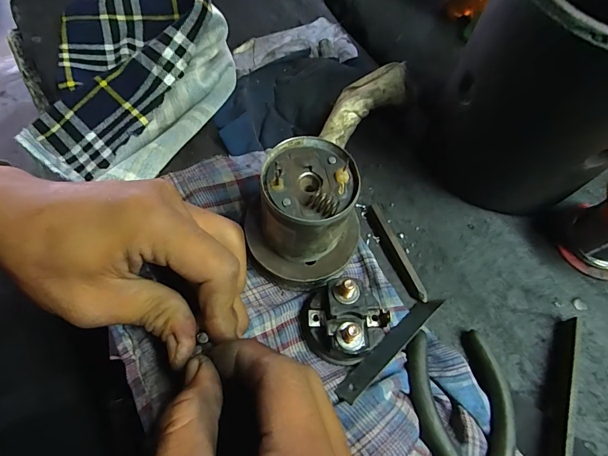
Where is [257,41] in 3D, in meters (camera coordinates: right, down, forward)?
(-0.042, -0.166, 0.329)

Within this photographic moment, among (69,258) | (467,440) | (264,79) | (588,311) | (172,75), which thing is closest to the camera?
(69,258)

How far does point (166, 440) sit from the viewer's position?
0.458ft

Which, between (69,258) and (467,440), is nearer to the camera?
(69,258)

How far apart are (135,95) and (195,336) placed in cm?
18.7

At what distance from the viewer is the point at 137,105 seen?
0.265 m

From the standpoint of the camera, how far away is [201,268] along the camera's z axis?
171 millimetres

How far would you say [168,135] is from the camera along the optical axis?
26.5 cm

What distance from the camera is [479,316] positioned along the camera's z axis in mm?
239

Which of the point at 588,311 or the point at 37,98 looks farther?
the point at 37,98

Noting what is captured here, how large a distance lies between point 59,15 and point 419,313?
38.1 centimetres

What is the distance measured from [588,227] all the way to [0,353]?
52.0cm

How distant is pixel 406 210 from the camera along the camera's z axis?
0.270 meters

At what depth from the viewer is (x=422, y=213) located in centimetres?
26.8

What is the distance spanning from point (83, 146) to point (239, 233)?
14.1 cm

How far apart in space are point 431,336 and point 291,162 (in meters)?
0.133

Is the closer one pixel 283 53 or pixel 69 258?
pixel 69 258

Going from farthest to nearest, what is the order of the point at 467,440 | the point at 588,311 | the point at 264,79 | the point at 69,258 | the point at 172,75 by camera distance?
the point at 264,79
the point at 172,75
the point at 588,311
the point at 467,440
the point at 69,258

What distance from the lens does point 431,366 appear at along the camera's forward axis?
0.218m

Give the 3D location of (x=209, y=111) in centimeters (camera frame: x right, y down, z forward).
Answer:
(-7.5, -9.1, 28.8)

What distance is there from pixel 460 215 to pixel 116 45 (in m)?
0.317

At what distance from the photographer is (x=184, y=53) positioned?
0.881 feet

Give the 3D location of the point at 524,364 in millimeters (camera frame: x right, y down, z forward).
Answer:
(130, 81, 227)
